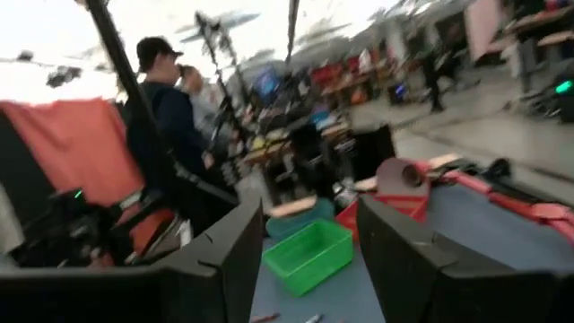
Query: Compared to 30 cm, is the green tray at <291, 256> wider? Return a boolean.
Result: false
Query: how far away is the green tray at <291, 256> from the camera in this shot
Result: ~624 mm
